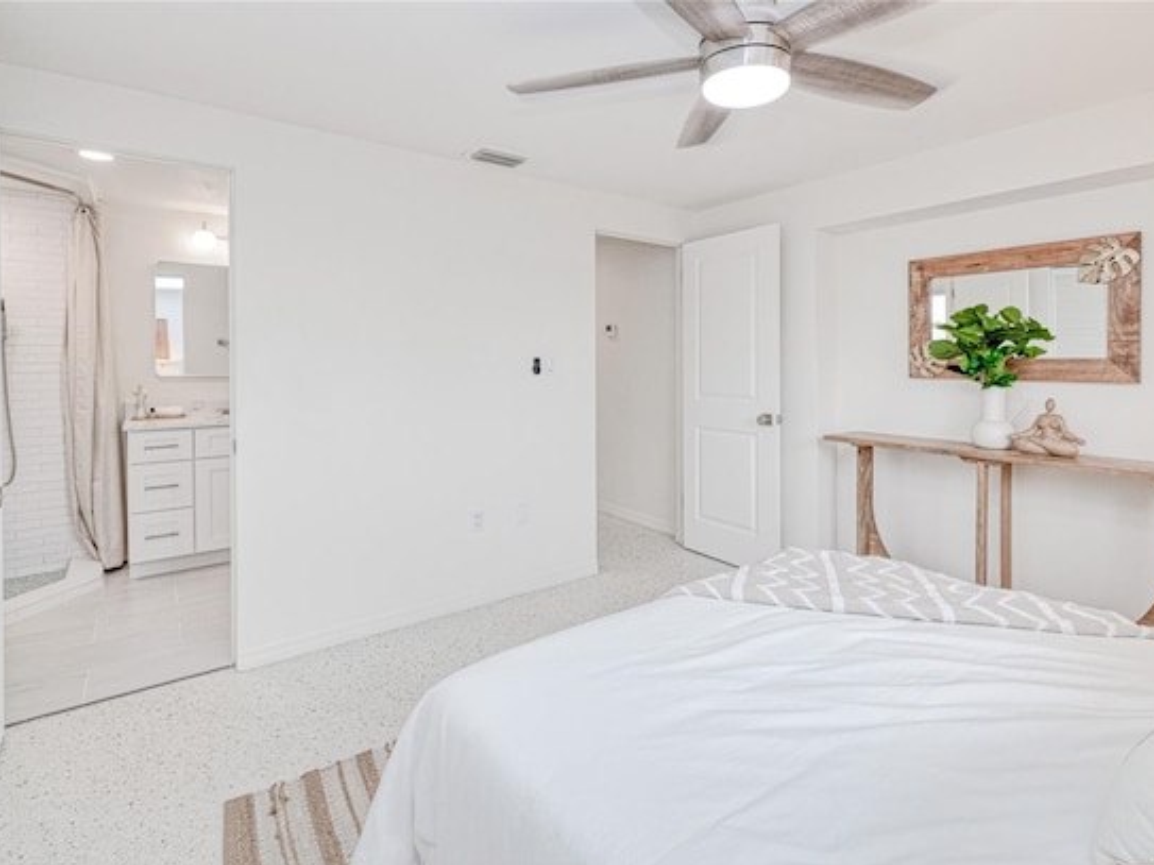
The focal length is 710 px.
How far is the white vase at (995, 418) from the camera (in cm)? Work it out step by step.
Opposite edges: (997, 386), (991, 450)
Real size: about 30.1 cm
Size in pixels = sqrt((997 - 991)^2 + (450 - 386)^2) = 64 px
Distance = focal length * real size / size in pixels = 710 * 30.1 / 64 = 333.9 cm
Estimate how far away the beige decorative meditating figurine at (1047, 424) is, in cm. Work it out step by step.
Opposite edges: (1055, 400), (1011, 447)
Real size: about 28.5 cm
Size in pixels = sqrt((1055 - 1011)^2 + (447 - 400)^2) = 64 px
Distance = focal length * real size / size in pixels = 710 * 28.5 / 64 = 316.2 cm
